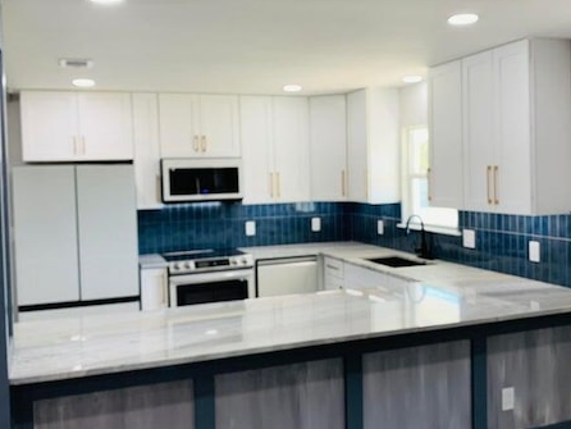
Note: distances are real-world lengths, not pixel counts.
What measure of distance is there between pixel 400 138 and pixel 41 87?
287cm

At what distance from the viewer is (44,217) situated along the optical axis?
14.8ft

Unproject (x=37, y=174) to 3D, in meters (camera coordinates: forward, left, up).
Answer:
(4.52, 1.81, 0.29)

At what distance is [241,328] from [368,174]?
2.61 meters

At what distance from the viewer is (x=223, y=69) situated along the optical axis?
4.03 m

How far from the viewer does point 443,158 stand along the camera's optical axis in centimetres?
401

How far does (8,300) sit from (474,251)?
302 cm

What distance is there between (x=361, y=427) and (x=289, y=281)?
7.88 ft

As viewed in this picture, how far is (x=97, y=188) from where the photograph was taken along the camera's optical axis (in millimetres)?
4639

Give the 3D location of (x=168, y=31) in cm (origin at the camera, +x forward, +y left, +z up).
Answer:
(295, 56, 88)

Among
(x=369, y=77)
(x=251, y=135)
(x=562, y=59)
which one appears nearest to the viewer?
(x=562, y=59)

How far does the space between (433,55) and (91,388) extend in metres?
2.64

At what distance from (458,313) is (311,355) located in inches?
29.8

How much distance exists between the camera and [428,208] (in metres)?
4.97

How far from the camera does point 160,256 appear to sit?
5.28 metres

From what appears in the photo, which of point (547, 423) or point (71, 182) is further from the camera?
point (71, 182)

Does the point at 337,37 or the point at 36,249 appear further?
the point at 36,249

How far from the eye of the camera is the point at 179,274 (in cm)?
490

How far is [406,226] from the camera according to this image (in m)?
5.07

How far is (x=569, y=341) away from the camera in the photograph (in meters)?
3.36

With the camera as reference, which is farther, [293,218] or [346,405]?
[293,218]

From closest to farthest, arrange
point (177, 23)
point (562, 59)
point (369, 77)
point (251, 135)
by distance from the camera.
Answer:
point (177, 23)
point (562, 59)
point (369, 77)
point (251, 135)

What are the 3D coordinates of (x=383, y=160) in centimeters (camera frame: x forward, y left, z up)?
(508, -83, 45)
